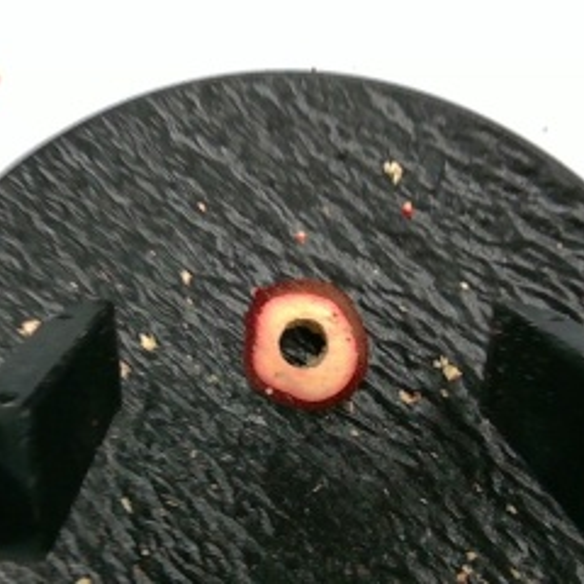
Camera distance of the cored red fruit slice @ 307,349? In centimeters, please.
12.1cm

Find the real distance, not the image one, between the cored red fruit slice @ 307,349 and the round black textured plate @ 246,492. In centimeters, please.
4.1cm

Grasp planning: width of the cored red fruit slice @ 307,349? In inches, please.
1.0in

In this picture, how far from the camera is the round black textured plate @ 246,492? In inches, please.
5.2in

